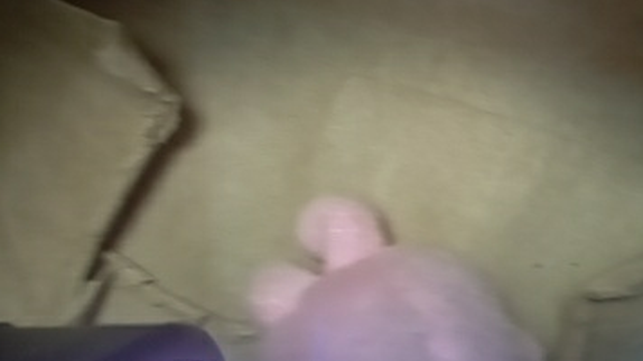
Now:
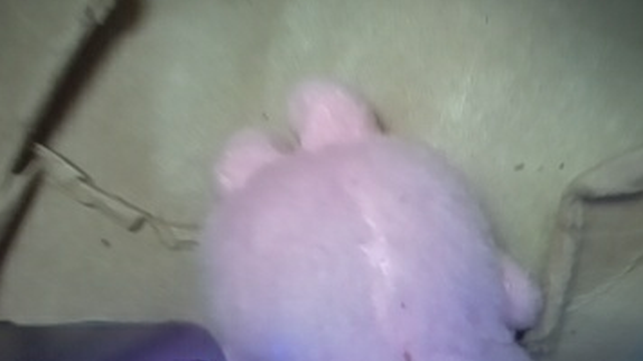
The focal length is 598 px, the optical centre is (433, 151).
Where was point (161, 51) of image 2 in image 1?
[217, 164]
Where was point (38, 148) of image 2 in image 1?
[108, 255]
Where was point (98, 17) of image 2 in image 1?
[161, 137]
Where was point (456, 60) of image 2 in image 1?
[481, 172]
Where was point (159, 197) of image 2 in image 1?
[221, 297]
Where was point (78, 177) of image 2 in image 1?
[145, 281]
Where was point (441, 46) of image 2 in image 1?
[468, 159]
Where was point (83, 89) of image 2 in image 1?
[147, 199]
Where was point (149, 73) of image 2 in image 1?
[207, 184]
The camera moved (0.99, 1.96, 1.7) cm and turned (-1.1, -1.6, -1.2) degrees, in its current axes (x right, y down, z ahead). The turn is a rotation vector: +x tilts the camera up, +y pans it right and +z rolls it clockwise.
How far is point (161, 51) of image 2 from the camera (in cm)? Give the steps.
In image 1: (217, 164)
Lens distortion: small
Corrected for the turn = (217, 164) rotated by (1.1, 1.6, 1.2) degrees = (236, 148)
Parallax in y = 148 - 51 = 97 px
Pixels from centre = 148 - 151 = -3 px
Depth = (focal length * move down - pixels from centre * move ahead) / parallax = (598 * 1.96 - (-3) * 1.7) / 97 = (1172.08 - (-5.1)) / 97 = 1177.18 / 97 = 12.1 cm
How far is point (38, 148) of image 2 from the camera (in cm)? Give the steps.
In image 1: (108, 255)
Lens distortion: too large to triangulate
Depth ≈ 11.7 cm
